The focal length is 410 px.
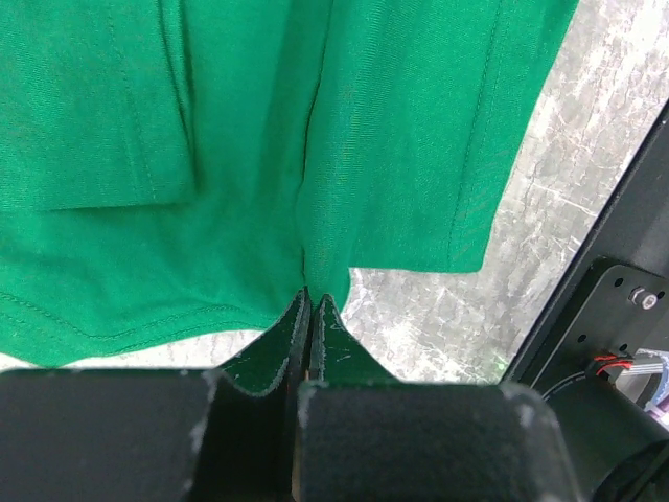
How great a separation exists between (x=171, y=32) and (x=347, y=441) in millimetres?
152

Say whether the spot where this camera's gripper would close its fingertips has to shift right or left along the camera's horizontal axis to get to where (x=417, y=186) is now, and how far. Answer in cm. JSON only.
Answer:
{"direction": "right", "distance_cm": 4.4}

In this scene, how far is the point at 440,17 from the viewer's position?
0.513 feet

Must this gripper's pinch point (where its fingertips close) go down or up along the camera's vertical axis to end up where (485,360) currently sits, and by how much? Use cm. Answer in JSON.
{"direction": "down", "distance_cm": 4.8}

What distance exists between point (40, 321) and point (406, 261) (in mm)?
163

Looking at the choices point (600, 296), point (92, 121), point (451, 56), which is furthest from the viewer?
point (600, 296)

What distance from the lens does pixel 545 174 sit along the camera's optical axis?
0.670 feet

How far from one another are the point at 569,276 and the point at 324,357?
20.6 centimetres

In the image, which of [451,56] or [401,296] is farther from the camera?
[401,296]

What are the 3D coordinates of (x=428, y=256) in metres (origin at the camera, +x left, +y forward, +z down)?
(-0.047, 0.202, 0.002)

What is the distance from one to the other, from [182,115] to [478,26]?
12.1cm

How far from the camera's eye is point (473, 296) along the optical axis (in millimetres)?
227

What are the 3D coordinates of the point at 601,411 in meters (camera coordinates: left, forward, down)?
(-0.153, 0.230, 0.090)

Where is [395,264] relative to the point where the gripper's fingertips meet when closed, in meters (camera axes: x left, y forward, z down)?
(-0.037, 0.052, -0.013)

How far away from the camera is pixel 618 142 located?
8.18 inches

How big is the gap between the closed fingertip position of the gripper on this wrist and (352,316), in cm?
6.6

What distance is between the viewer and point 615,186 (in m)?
0.219

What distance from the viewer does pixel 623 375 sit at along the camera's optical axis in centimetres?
28.7

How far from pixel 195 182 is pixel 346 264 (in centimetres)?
7.4

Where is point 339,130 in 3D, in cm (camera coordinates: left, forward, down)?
(-0.2, 15.5, -4.7)

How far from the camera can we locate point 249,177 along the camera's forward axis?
167 mm

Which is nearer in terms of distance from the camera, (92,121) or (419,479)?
(419,479)

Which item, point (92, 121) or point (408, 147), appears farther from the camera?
point (408, 147)

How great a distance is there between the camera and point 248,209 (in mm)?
172

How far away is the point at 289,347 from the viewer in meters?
0.093

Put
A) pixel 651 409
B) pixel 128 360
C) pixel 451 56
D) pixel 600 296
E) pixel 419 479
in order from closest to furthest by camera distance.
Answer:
pixel 419 479, pixel 451 56, pixel 128 360, pixel 600 296, pixel 651 409

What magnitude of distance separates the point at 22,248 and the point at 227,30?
11.4 centimetres
